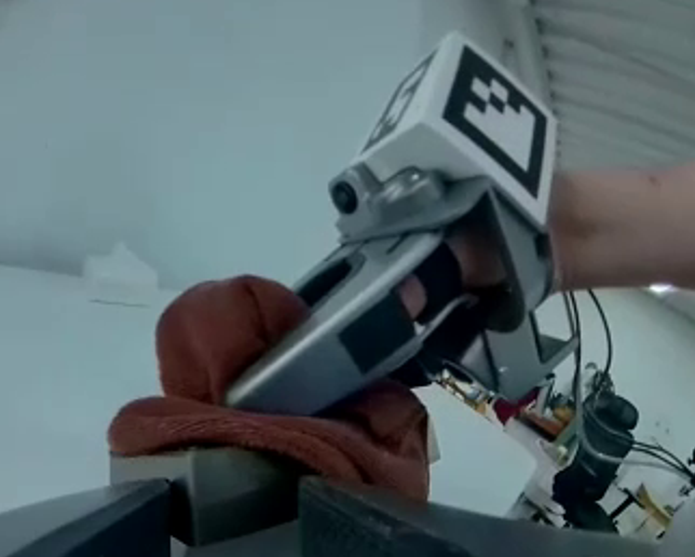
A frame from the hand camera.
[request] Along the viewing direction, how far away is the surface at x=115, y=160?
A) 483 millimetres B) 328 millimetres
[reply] A
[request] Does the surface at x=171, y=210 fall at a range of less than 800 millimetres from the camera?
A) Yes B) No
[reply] A
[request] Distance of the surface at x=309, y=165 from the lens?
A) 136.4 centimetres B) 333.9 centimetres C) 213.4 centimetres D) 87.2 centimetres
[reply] D
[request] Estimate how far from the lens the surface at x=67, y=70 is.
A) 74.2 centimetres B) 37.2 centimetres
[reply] B
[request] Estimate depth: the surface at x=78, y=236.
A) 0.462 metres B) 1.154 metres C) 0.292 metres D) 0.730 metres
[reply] A
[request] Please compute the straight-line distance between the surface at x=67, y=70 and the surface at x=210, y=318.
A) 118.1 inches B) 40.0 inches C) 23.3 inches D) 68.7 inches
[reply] C
